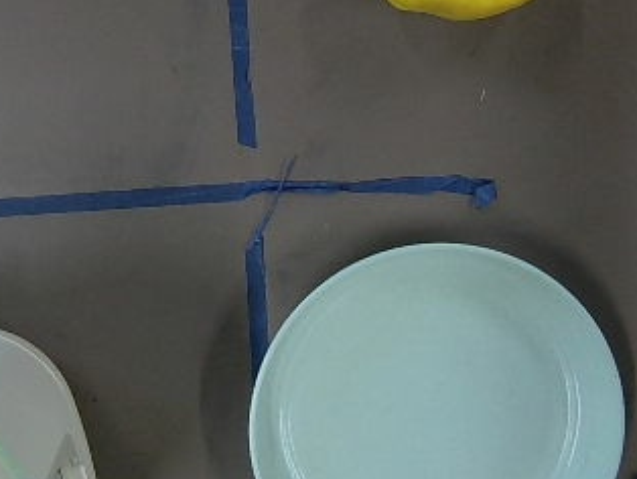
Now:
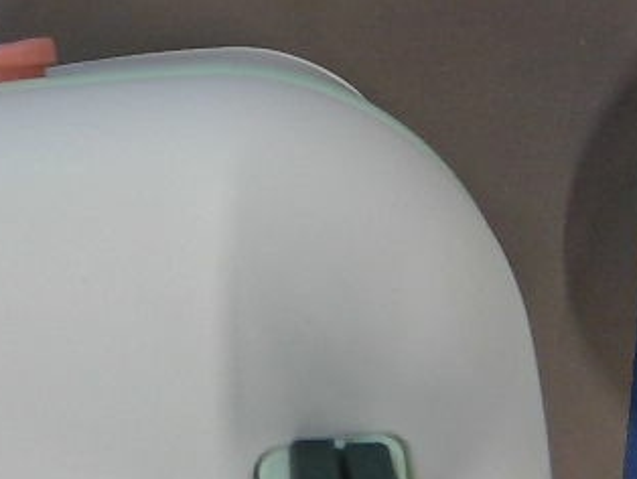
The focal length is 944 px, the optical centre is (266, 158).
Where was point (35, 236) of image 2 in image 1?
out of view
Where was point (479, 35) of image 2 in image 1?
[129, 293]
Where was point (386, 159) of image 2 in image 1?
out of view
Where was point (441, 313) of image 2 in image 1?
out of view
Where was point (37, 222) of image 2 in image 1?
out of view
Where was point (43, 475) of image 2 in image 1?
out of view
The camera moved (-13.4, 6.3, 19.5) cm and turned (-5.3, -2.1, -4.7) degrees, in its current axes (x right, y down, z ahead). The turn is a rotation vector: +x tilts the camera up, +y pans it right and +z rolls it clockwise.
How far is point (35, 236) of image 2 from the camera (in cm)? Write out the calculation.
Same point in image 1: out of view, so can't triangulate
Depth by eye ~ 15.7 cm
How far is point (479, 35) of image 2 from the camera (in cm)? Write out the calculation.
Same point in image 1: (129, 293)
Lens distortion: small
Without the rotation = (129, 293) rotated by (5.3, 2.1, 4.7) degrees = (158, 194)
Disparity in x = 158 - 479 = -321 px
Pixels from centre = 158 - 266 = -108 px
Depth = (focal length * move right - pixels from centre * move ahead) / disparity = (944 * (-13.4) - (-108) * 19.5) / (-321) = (-12649.6 - (-2106)) / (-321) = -10543.6 / (-321) = 32.8 cm
